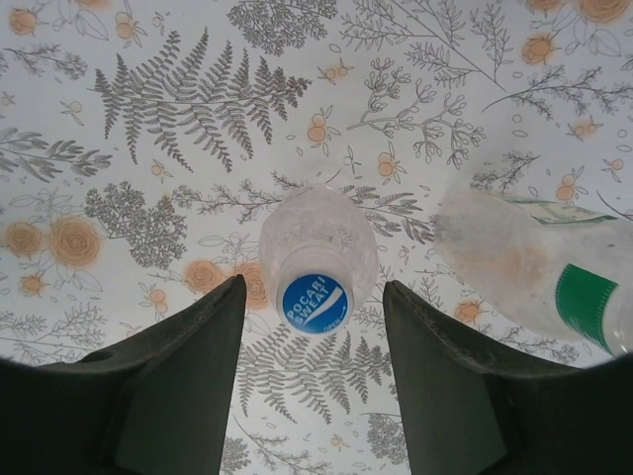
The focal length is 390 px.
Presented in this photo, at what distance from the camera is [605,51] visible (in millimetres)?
276

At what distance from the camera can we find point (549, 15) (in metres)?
0.271

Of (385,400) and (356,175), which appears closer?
(356,175)

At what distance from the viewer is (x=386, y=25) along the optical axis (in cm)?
27.4

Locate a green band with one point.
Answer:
[584,300]

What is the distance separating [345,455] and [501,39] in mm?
360

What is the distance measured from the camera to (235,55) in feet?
0.916

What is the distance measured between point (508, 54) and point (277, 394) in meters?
0.322

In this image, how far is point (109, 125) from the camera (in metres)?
0.290

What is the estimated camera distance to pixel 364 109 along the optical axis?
0.286m

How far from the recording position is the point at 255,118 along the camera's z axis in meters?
0.288

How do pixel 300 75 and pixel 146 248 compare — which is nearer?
pixel 300 75

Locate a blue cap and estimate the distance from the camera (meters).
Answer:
[314, 302], 0.144 meters

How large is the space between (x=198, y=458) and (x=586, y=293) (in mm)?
140

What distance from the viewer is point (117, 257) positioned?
311 mm

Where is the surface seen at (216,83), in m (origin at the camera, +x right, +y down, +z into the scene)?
(-0.075, -0.111, 0.283)

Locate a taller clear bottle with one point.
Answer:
[499, 259]

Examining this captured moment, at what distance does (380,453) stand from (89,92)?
380 millimetres

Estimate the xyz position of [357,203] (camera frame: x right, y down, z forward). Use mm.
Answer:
(30, -25, 300)
